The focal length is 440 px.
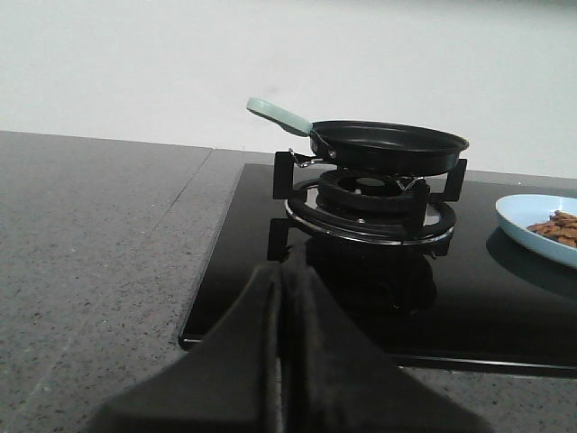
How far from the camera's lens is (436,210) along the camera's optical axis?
1.574ft

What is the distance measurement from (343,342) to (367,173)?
0.359 meters

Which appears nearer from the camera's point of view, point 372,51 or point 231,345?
point 231,345

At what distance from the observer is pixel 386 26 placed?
675 millimetres

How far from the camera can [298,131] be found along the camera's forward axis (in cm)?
40.4

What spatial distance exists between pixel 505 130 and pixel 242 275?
0.579 metres

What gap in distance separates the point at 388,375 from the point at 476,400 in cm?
19.8

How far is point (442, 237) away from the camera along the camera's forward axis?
0.418 m

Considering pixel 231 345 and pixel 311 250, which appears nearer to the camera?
pixel 231 345

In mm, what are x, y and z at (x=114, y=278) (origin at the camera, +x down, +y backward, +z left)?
(58, -317, 124)

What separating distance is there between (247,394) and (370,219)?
36.7 centimetres

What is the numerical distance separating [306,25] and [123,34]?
0.915 ft

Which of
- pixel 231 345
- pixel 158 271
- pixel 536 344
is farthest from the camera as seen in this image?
pixel 158 271

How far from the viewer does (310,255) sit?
1.209 ft

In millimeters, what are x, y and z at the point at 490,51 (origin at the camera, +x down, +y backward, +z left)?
(-223, -687, -311)

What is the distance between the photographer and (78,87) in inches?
27.58

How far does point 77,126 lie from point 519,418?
713 mm

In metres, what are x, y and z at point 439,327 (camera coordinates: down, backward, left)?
(0.083, -0.282, -0.095)

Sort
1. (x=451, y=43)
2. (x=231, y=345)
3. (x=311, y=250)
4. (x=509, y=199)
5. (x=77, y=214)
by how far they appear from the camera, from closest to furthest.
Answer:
(x=231, y=345) < (x=311, y=250) < (x=77, y=214) < (x=509, y=199) < (x=451, y=43)

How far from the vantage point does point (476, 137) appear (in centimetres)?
73.0

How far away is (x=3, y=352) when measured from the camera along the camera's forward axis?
0.236m

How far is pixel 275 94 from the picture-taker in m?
0.707
